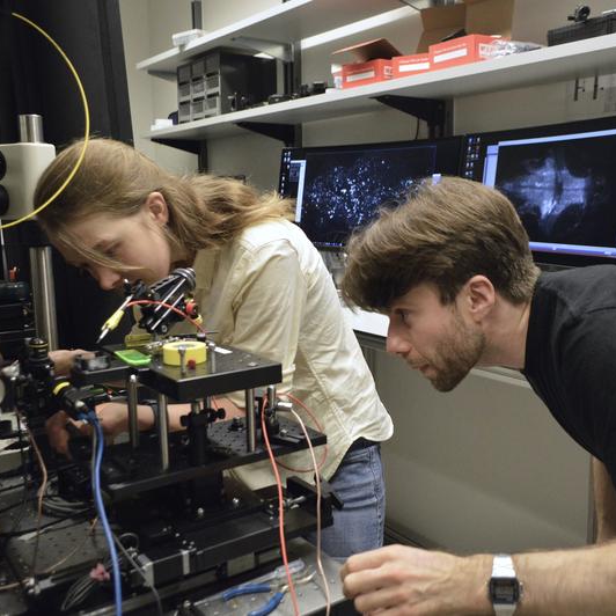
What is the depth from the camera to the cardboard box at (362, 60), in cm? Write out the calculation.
Opposite edges: (332, 69), (402, 54)
True size across the line of sight ≈ 23.2 cm
Apparent size = √((402 - 332)² + (69 - 54)²) = 72 px
Focal length ≈ 670 px
Distance from the camera = focal length · true size / apparent size = 670 · 23.2 / 72 = 215.9 cm
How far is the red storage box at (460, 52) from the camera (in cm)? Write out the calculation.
Opposite edges: (428, 54), (501, 39)
True size across the line of sight ≈ 20.4 cm
Apparent size = √((501 - 428)² + (54 - 39)²) = 75 px
Distance from the camera = focal length · true size / apparent size = 670 · 20.4 / 75 = 182.2 cm
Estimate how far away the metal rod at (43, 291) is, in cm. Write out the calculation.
Opposite edges: (42, 246), (51, 350)
True size across the line of sight ≈ 19.7 cm
Apparent size = √((51 - 42)² + (350 - 246)²) = 104 px
Distance from the camera = focal length · true size / apparent size = 670 · 19.7 / 104 = 126.9 cm
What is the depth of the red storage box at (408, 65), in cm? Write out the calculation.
Opposite edges: (391, 68), (430, 62)
True size across the line of sight ≈ 11.9 cm
Apparent size = √((430 - 391)² + (68 - 62)²) = 39 px
Distance from the camera = focal length · true size / apparent size = 670 · 11.9 / 39 = 204.4 cm
